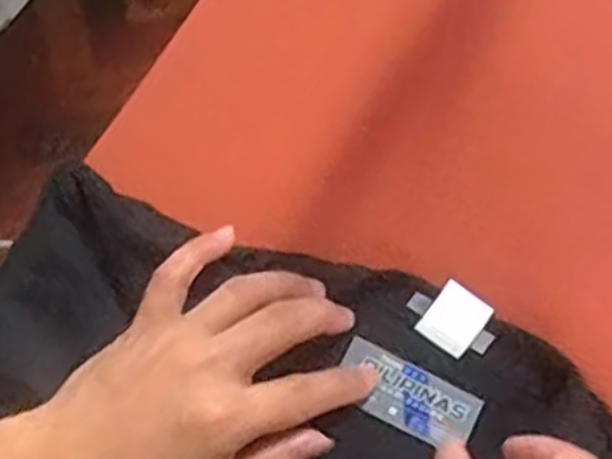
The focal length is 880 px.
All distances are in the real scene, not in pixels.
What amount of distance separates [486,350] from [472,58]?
154 millimetres

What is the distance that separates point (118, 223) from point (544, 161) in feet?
0.739

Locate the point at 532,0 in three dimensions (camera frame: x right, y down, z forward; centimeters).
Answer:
(12.1, -12.3, 48.4)

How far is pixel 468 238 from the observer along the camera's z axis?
469mm

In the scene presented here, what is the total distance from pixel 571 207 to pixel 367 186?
0.108 m

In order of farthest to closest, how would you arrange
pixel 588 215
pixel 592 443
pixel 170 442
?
pixel 588 215 > pixel 592 443 > pixel 170 442

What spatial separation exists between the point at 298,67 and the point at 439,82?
0.077 meters

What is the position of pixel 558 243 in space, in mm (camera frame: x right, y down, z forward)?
(131, 7, 473)

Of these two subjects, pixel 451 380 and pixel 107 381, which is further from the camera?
pixel 451 380

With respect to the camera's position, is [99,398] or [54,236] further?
[54,236]

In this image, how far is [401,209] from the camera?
466 mm

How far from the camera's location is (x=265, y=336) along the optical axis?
39.0 centimetres

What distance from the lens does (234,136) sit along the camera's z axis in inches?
17.53

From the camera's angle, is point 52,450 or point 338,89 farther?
point 338,89

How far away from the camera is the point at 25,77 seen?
139.5 cm

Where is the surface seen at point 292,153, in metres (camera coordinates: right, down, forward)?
(-0.007, -0.039, 0.455)

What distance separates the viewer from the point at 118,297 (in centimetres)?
43.9

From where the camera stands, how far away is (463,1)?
480 mm

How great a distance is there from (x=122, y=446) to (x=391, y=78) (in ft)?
0.768

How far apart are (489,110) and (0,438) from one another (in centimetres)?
29.5

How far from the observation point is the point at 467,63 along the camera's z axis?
1.556 feet

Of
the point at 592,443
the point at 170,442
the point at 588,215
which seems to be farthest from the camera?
the point at 588,215

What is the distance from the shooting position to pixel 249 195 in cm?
44.9
